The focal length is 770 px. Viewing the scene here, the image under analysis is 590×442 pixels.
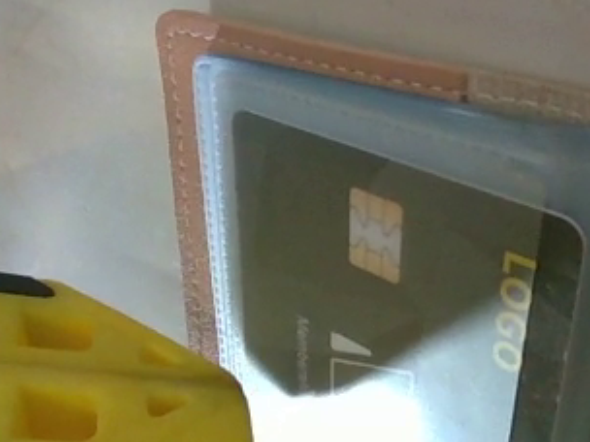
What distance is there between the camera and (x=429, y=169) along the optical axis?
8.6 cm

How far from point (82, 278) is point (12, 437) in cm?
9.8

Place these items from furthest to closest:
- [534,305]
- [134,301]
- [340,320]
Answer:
1. [134,301]
2. [340,320]
3. [534,305]

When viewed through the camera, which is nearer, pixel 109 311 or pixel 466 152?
pixel 466 152

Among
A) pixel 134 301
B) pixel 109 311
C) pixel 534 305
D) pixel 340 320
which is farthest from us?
pixel 134 301

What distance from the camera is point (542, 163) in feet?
0.254

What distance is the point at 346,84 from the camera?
101 millimetres

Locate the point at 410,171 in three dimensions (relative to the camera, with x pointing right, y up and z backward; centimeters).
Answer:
(1.4, 0.6, -8.8)

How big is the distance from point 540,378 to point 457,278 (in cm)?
1.5

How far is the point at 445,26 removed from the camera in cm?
9.4

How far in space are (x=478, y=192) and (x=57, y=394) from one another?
6.2cm

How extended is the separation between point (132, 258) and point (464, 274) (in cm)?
10.0

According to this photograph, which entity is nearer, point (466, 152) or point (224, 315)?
point (466, 152)

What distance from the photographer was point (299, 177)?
102 mm

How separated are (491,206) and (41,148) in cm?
13.0

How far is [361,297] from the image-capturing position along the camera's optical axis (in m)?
0.100

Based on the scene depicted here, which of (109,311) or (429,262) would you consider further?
(109,311)

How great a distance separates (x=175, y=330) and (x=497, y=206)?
10.3cm

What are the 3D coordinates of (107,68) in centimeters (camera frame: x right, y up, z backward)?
(-3.5, 2.9, -15.3)

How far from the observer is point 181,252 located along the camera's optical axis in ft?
0.489

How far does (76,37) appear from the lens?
0.158m

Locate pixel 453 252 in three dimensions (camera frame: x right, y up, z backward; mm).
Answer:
(18, -4, -87)

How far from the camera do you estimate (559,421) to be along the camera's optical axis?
85mm
